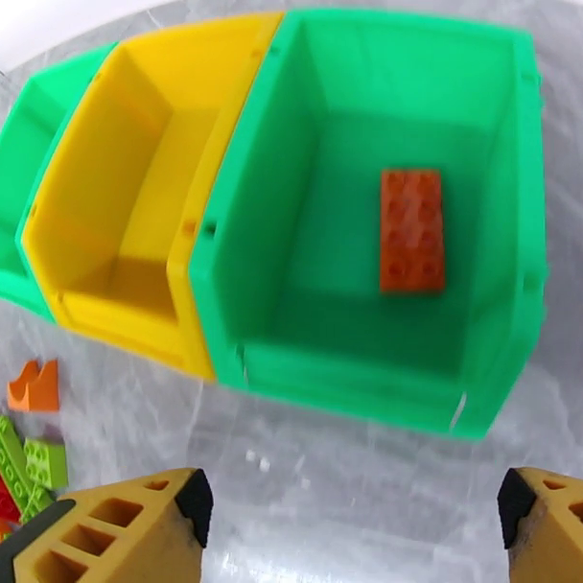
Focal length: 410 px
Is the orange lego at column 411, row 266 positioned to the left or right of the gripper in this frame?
right

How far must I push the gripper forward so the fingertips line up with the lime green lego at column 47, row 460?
6.2cm

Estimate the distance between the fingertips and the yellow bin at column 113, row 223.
22.2cm

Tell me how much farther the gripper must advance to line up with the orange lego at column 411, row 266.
12.1cm

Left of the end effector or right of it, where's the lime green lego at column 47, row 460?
left

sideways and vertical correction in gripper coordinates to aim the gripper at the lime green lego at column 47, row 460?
21.1cm left and 10.6cm down

